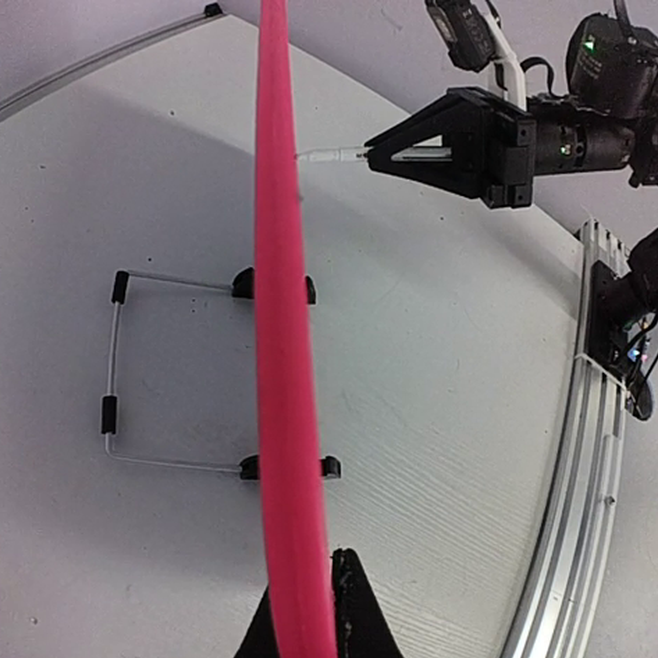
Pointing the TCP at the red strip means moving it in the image up.
